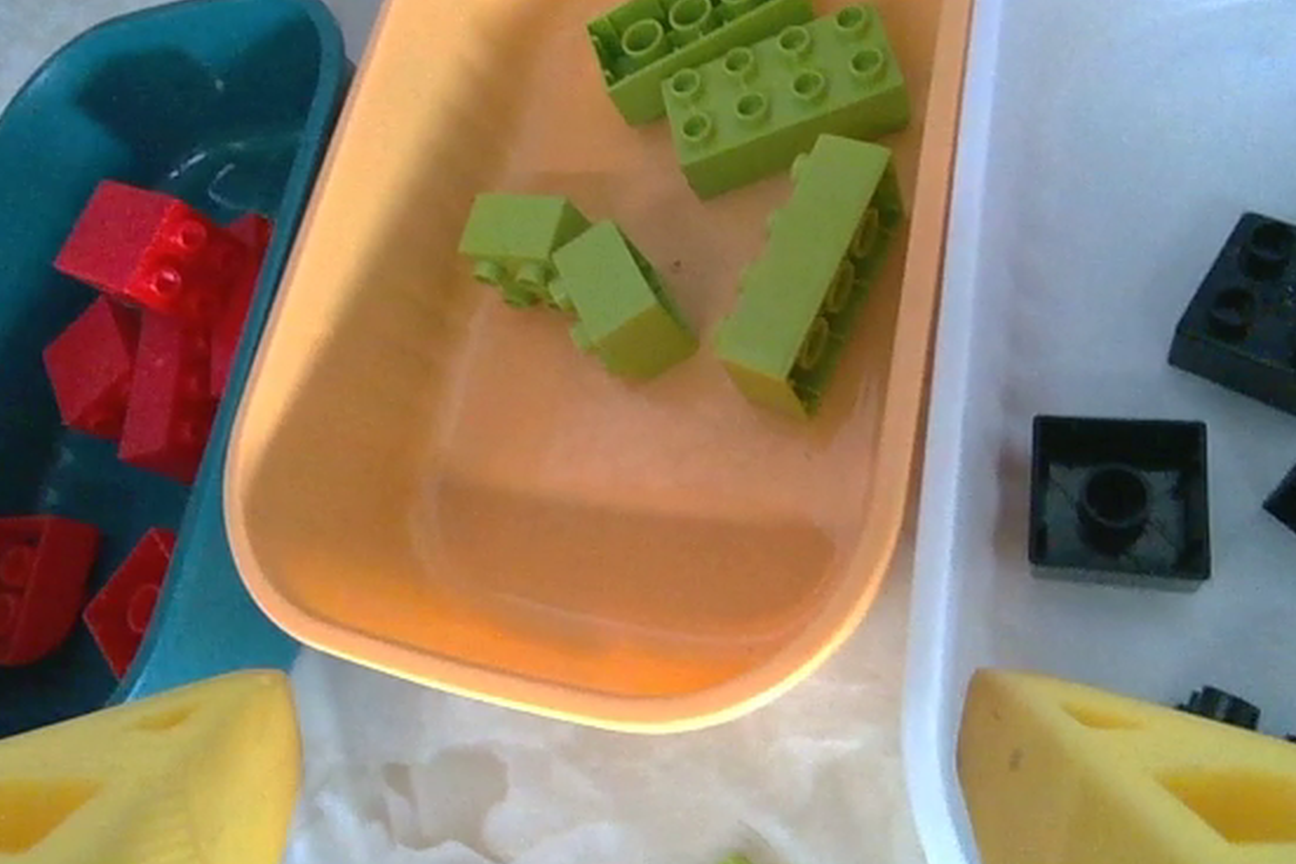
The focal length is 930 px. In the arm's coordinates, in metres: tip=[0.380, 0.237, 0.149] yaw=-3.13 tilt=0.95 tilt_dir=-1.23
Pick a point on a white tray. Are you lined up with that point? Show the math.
White tray: pixel (1175, 48)
Going straight down, the gripper lands at: (880, 756)
Gap right in the image ≈ 0.095 m
Gap up in the image ≈ 0.164 m
Image right, in the arm's axes = (cos(yaw), sin(yaw)) = (cos(-3.13), sin(-3.13)) = (-1.000, -0.012)
Image up, in the arm's axes = (-sin(yaw), cos(yaw)) = (0.012, -1.000)
Move = gap right * image right + gap up * image up = 0.095 * (-1.000, -0.012) + 0.164 * (0.012, -1.000) = (-0.093, -0.165) m
Goal = tip + move = (0.380, 0.237) + (-0.093, -0.165) = (0.287, 0.072) m
Length of the move = sqrt((-0.093)^2 + (-0.165)^2) = 0.189 m
Lined up (within 0.02 m)? 0.189 >= 0.02, so no
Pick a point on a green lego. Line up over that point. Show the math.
Green lego: pixel (790, 325)
Going straight down, the gripper lands at: (880, 756)
Gap right in the image ≈ -0.004 m
Gap up in the image ≈ 0.092 m
Image right, in the arm's axes = (cos(yaw), sin(yaw)) = (cos(-3.13), sin(-3.13)) = (-1.000, -0.012)
Image up, in the arm's axes = (-sin(yaw), cos(yaw)) = (0.012, -1.000)
Move = gap right * image right + gap up * image up = -0.004 * (-1.000, -0.012) + 0.092 * (0.012, -1.000) = (0.005, -0.092) m
Goal = tip + move = (0.380, 0.237) + (0.005, -0.092) = (0.385, 0.145) m
Length of the move = sqrt(0.005^2 + (-0.092)^2) = 0.092 m
Lined up before moving (within 0.02 m)? 0.092 >= 0.02, so no
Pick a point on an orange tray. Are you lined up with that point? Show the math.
Orange tray: pixel (480, 517)
Going straight down, the gripper lands at: (880, 756)
Gap right in the image ≈ -0.105 m
Gap up in the image ≈ 0.065 m
Image right, in the arm's axes = (cos(yaw), sin(yaw)) = (cos(-3.13), sin(-3.13)) = (-1.000, -0.012)
Image up, in the arm's axes = (-sin(yaw), cos(yaw)) = (0.012, -1.000)
Move = gap right * image right + gap up * image up = -0.105 * (-1.000, -0.012) + 0.065 * (0.012, -1.000) = (0.106, -0.064) m
Goal = tip + move = (0.380, 0.237) + (0.106, -0.064) = (0.486, 0.173) m
Length of the move = sqrt(0.106^2 + (-0.064)^2) = 0.124 m
Lined up (within 0.02 m)? 0.124 >= 0.02, so no
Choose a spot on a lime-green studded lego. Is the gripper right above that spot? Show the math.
Lime-green studded lego: pixel (747, 111)
Going straight down, the gripper lands at: (880, 756)
Gap right in the image ≈ -0.012 m
Gap up in the image ≈ 0.164 m
Image right, in the arm's axes = (cos(yaw), sin(yaw)) = (cos(-3.13), sin(-3.13)) = (-1.000, -0.012)
Image up, in the arm's axes = (-sin(yaw), cos(yaw)) = (0.012, -1.000)
Move = gap right * image right + gap up * image up = -0.012 * (-1.000, -0.012) + 0.164 * (0.012, -1.000) = (0.014, -0.164) m
Goal = tip + move = (0.380, 0.237) + (0.014, -0.164) = (0.394, 0.073) m
Length of the move = sqrt(0.014^2 + (-0.164)^2) = 0.165 m
Lined up (within 0.02 m)? 0.165 >= 0.02, so no
